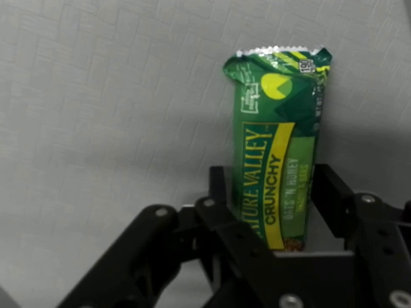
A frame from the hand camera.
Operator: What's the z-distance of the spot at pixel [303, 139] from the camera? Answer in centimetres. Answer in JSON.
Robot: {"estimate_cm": 14.5}
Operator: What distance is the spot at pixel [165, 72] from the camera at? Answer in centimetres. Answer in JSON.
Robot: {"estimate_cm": 15.4}
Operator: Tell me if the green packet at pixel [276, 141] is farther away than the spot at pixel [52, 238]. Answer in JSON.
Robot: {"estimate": false}
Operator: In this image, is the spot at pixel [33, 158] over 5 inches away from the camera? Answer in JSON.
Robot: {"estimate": true}
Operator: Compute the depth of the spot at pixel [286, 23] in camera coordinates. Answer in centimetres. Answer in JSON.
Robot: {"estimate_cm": 15.0}
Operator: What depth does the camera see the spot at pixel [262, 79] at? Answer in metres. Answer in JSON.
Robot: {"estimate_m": 0.139}
